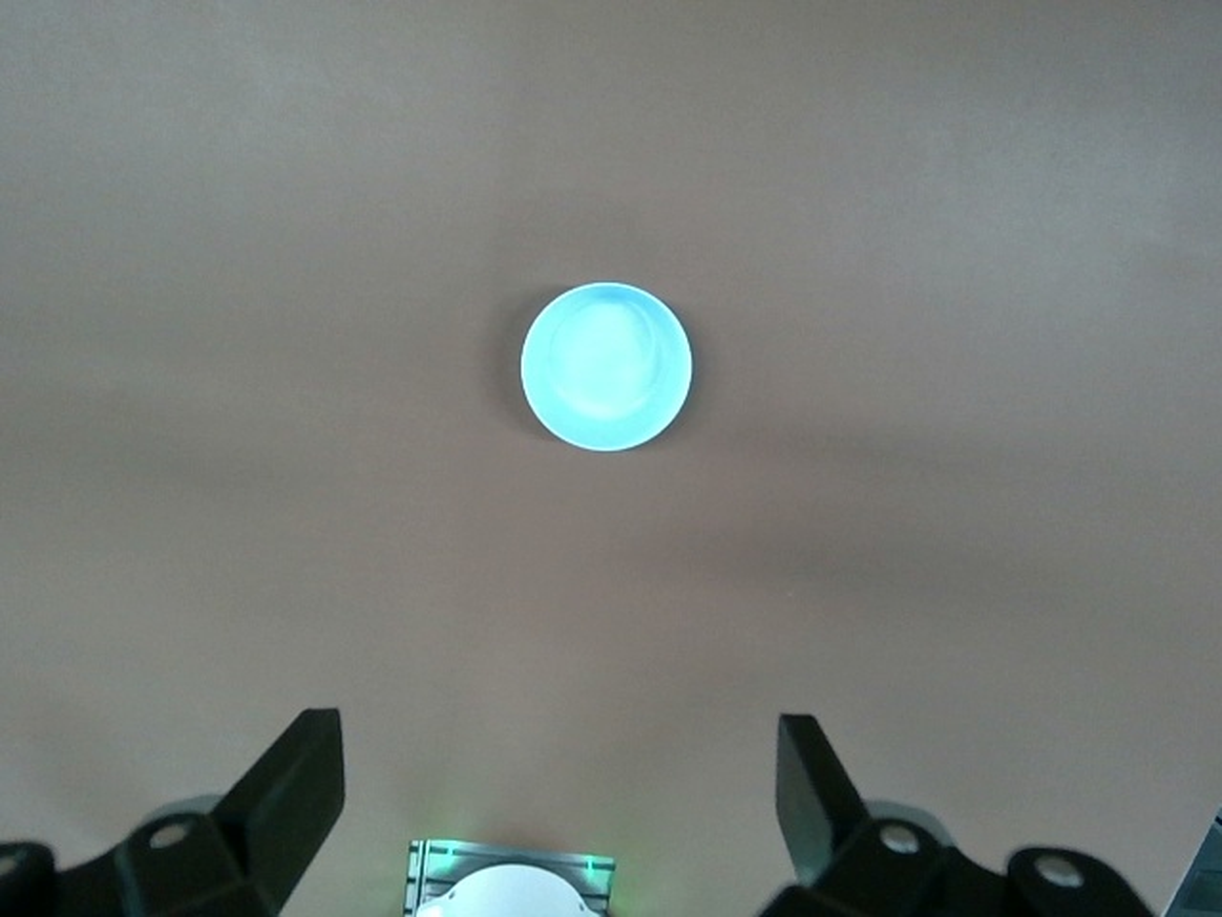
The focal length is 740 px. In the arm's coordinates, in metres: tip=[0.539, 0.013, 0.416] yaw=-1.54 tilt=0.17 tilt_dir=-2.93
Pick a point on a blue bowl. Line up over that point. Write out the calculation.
Blue bowl: at (608, 352)
Spot straight below the gripper: (579, 388)
Gap right in the picture ≈ 0.022 m
Gap up in the picture ≈ 0.027 m
Picture right, in the arm's axes = (cos(yaw), sin(yaw)) = (cos(-1.54), sin(-1.54)) = (0.031, -1.000)
Picture up, in the arm's axes = (-sin(yaw), cos(yaw)) = (1.000, 0.031)
Move = gap right * picture right + gap up * picture up = 0.022 * (0.031, -1.000) + 0.027 * (1.000, 0.031) = (0.028, -0.021) m
Goal = tip + move = (0.539, 0.013) + (0.028, -0.021) = (0.567, -0.008) m
Distance to move = sqrt(0.028^2 + (-0.021)^2) = 0.035 m
Lined up already (within 0.02 m)? 0.035 >= 0.02, so no
